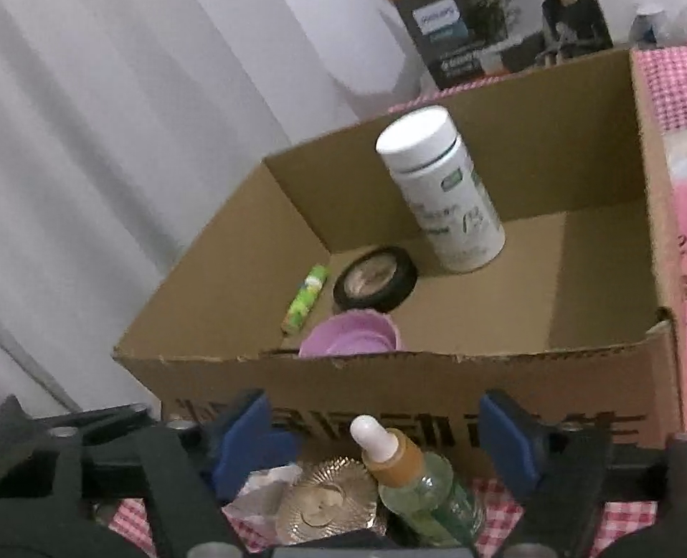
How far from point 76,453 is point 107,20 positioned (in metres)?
1.452

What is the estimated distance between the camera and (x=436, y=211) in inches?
13.87

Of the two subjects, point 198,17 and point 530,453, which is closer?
point 530,453

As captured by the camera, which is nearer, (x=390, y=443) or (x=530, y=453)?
(x=530, y=453)

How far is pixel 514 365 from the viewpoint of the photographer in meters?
0.164

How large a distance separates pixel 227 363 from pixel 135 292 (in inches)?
44.52

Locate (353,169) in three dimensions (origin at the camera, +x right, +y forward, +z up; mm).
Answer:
(8, 421, 87)

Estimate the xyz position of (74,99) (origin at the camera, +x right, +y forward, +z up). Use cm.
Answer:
(-66.6, 114.8, 43.8)

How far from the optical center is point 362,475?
23.9cm

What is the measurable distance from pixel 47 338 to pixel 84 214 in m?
0.310

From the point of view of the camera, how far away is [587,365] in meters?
0.151

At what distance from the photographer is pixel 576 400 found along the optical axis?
0.166m

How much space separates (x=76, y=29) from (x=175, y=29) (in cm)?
31.0

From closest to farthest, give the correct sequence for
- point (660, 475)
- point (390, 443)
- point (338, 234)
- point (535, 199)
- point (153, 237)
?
point (660, 475)
point (390, 443)
point (535, 199)
point (338, 234)
point (153, 237)

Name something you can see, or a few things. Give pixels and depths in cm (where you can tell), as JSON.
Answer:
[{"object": "open brown cardboard box", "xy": [656, 238]}, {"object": "gold patterned disc", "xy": [326, 500], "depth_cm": 23.6}, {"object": "green glass dropper bottle", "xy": [423, 496]}]

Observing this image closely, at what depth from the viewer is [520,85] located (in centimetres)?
31.2

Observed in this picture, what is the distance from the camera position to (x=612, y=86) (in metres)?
0.283

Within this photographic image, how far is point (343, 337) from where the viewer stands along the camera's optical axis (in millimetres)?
383
